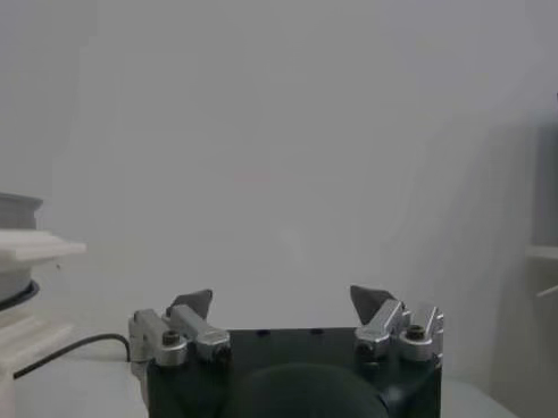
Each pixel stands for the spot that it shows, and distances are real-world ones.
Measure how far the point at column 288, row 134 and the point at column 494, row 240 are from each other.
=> Best guess: 36.0 centimeters.
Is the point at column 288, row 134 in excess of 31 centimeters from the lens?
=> Yes.
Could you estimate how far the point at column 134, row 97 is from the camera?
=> Approximately 54.2 centimeters.
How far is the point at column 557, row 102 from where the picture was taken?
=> 61.9 centimeters.
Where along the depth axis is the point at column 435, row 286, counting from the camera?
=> Estimated at 56.5 centimeters.
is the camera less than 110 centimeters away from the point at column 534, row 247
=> Yes.
